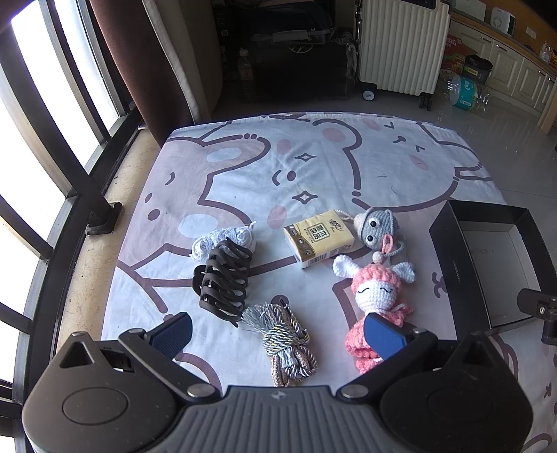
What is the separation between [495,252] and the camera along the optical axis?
31.2 centimetres

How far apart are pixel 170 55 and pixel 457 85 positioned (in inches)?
47.57

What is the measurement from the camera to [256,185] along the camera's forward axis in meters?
0.407

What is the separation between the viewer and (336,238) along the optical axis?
0.314 m

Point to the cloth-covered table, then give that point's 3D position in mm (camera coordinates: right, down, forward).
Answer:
(312,163), at (61, -156, 425)

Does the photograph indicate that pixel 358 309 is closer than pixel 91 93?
Yes

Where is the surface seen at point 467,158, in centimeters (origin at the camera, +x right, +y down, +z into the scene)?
(42.3, -21.4, 43.6)

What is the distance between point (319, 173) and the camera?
0.411 metres

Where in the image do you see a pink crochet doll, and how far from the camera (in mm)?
(378, 299), 253 mm

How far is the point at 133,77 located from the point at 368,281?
0.552 meters

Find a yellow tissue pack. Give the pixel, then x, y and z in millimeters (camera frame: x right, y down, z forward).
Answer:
[319, 239], at (51, -19, 314)

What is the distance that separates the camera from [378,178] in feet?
1.316

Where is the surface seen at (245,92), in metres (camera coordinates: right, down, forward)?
(-0.118, -0.603, 0.828)

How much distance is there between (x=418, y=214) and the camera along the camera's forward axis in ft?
1.176

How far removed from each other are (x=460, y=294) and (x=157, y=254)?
1.374 ft

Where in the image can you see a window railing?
(52, 157)

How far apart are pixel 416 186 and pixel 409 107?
759 millimetres

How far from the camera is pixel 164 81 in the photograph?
41.5 centimetres

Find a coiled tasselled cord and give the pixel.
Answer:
(288, 341)

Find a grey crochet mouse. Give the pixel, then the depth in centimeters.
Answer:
[378, 228], 29.7 centimeters

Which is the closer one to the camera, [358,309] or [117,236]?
[358,309]

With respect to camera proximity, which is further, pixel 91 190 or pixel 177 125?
pixel 177 125

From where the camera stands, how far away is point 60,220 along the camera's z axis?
0.345 meters
